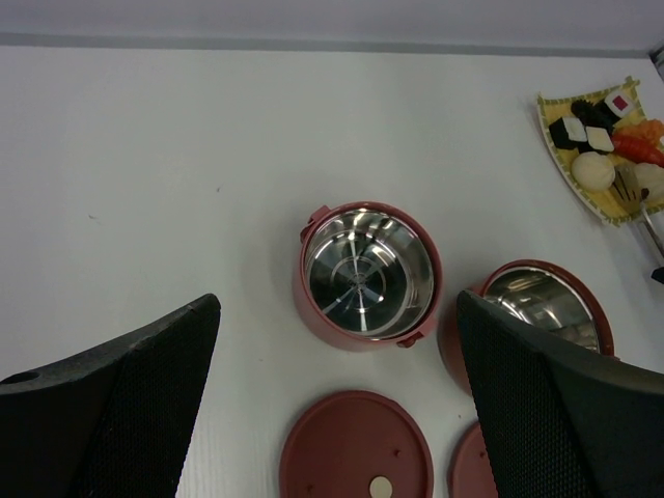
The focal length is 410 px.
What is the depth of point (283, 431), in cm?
38.4
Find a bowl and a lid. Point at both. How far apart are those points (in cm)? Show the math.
Bowl: at (367, 285), depth ≈ 44.2 cm
Lid: at (356, 445), depth ≈ 38.7 cm
Difference across the image ≈ 14.9 cm
Depth difference = 44.2 − 38.7 = 5.5 cm
Total distance = √(difference across the image² + depth difference²) = √(14.9² + 5.5²) = 15.9 cm
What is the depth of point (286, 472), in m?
0.365
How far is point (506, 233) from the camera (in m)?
0.520
